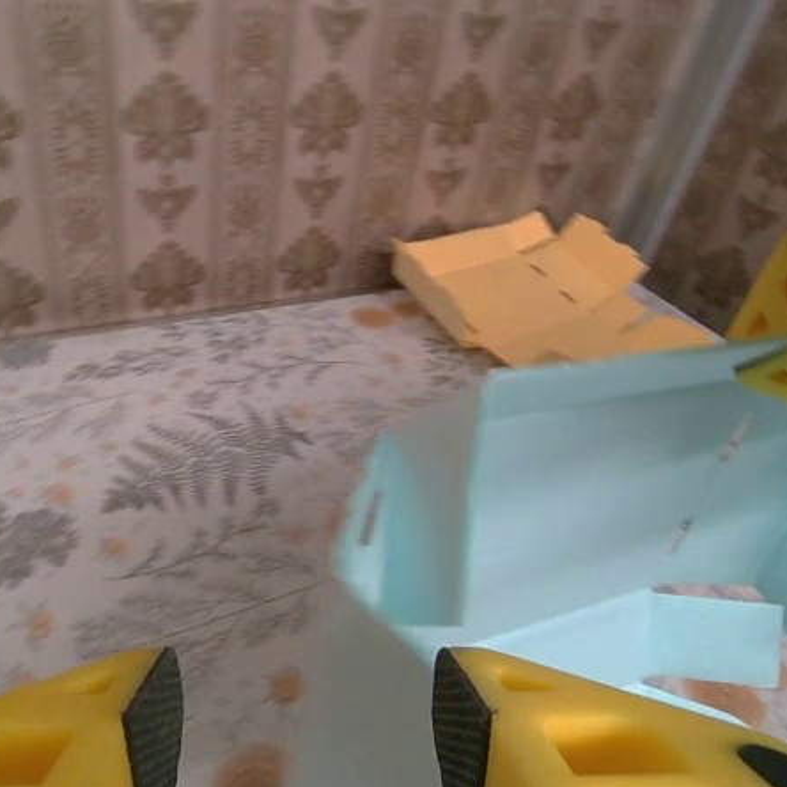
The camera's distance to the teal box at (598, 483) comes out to 21.3 cm.
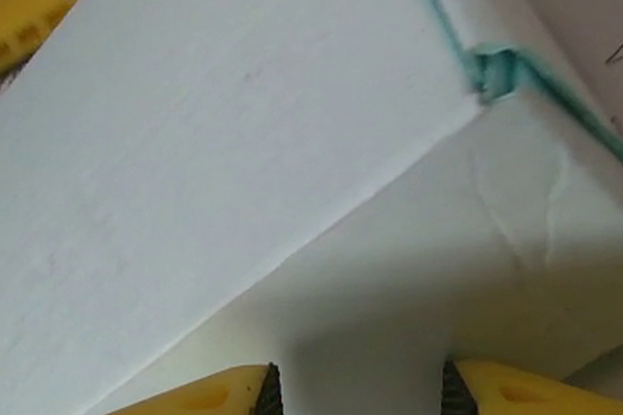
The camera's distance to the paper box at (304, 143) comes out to 8.6 cm.
